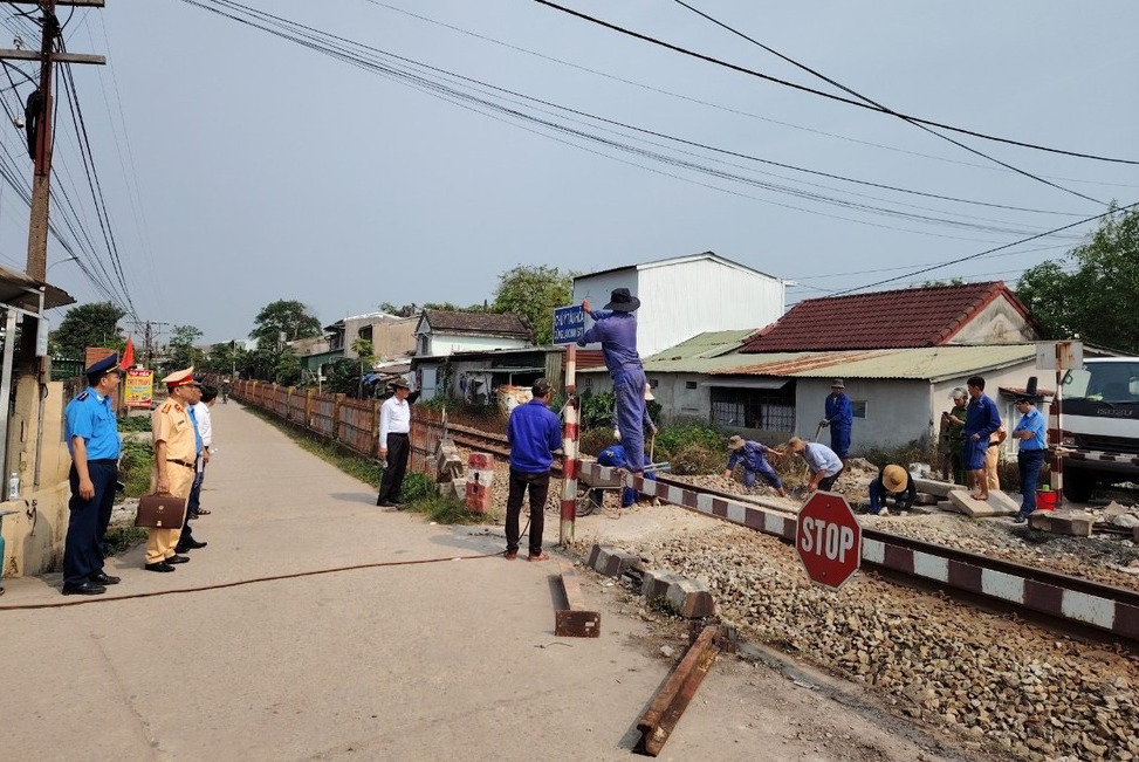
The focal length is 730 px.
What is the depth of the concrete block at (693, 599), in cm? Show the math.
Edges: (665, 598), (714, 599)
Real span ≈ 35.4 cm
Span in pixels = √((714 - 665)² + (599 - 598)²) = 49 px
Distance = focal length · real span / span in pixels = 730 · 35.4 / 49 = 527.4 cm
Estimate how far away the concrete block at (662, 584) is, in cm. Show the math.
Edges: (642, 578), (683, 578)
Real span ≈ 32.1 cm
Span in pixels = 683 - 642 = 41 px
Distance = focal length · real span / span in pixels = 730 · 32.1 / 41 = 571.5 cm
